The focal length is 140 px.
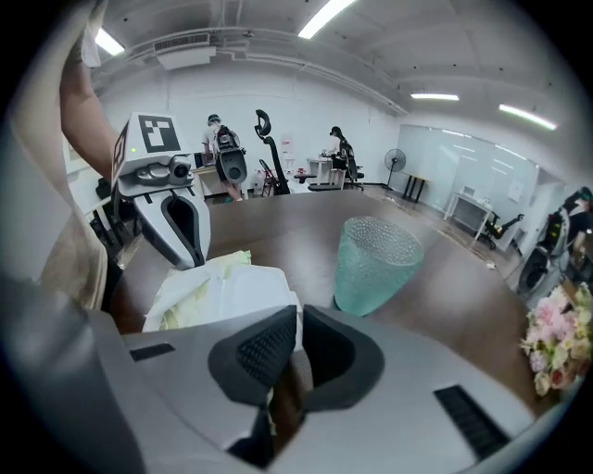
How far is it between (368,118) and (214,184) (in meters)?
4.668

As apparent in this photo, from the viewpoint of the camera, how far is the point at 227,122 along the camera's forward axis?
7.212 ft

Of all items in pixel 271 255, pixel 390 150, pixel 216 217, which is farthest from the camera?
pixel 390 150

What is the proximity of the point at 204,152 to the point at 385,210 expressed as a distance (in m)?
2.729

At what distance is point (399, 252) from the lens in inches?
4.98

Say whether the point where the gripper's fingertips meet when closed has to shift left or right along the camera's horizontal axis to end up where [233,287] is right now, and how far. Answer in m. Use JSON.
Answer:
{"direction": "left", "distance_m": 0.057}

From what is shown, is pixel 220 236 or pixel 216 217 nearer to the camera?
pixel 220 236

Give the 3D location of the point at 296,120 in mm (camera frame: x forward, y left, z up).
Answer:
(2692, 80, 2720)

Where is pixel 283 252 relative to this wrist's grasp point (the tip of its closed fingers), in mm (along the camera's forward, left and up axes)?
(137, 24, 27)

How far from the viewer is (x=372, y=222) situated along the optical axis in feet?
0.474

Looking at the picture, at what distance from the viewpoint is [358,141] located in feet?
11.476

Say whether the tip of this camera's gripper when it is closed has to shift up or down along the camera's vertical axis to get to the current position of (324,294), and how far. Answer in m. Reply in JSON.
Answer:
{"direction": "down", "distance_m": 0.023}

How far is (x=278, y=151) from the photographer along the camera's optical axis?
2860mm

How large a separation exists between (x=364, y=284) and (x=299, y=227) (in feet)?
0.739

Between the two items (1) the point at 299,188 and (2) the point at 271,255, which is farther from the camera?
(1) the point at 299,188

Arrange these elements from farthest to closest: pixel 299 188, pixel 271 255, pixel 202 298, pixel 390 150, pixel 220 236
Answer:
pixel 390 150, pixel 299 188, pixel 220 236, pixel 271 255, pixel 202 298

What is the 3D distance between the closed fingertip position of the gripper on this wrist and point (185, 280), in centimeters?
10.9

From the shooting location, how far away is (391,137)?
12.373ft

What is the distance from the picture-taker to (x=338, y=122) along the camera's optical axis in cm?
302.8

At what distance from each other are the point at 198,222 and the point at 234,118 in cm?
343.1

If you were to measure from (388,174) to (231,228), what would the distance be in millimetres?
5988

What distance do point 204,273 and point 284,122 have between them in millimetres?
3653

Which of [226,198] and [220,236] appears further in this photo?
[226,198]

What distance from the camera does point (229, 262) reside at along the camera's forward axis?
152 mm

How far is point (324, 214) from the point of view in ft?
1.273

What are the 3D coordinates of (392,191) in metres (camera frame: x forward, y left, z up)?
(4.205, -3.191, 1.608)

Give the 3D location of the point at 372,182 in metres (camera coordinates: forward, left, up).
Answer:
(4.497, -2.565, 1.959)
